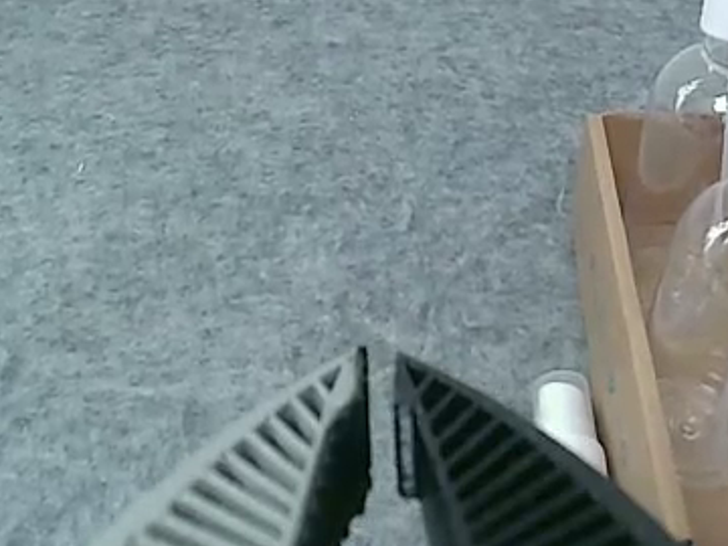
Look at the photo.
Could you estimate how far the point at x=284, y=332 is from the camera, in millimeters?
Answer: 331
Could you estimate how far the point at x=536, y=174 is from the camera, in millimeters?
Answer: 387
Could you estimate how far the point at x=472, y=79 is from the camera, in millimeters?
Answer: 437
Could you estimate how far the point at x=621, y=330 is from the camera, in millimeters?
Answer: 265
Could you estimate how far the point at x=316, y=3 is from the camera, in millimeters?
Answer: 485
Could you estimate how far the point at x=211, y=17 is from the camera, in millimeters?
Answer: 477
